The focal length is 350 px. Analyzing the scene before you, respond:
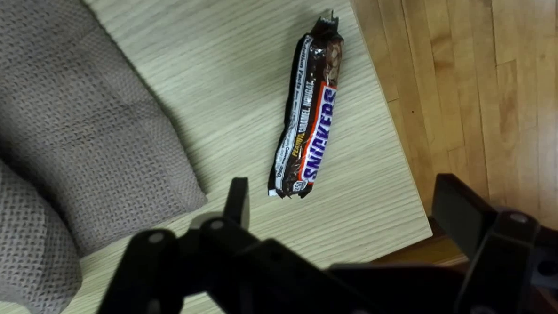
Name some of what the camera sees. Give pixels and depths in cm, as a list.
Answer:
- grey-brown cloth (128, 126): 24.4 cm

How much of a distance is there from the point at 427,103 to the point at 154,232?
101.2cm

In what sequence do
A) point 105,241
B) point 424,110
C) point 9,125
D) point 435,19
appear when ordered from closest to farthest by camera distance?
point 9,125, point 105,241, point 435,19, point 424,110

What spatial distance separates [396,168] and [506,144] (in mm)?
977

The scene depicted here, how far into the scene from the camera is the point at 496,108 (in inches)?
39.49

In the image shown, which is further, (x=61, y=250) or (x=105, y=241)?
(x=105, y=241)

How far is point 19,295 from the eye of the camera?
9.75 inches

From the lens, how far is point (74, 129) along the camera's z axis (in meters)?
0.245

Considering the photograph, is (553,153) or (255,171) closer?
(255,171)

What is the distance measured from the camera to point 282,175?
0.851ft

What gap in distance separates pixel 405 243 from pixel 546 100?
38.53 inches

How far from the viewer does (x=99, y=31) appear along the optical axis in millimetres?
223

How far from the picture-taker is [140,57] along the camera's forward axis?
0.776 feet

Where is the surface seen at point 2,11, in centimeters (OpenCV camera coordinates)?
(-16.9, -8.9, 20.9)

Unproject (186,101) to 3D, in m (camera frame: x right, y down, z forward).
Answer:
(-0.068, -0.041, 0.252)

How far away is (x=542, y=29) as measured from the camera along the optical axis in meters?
0.911

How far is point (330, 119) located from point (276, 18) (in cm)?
7.7

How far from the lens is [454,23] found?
88.6cm
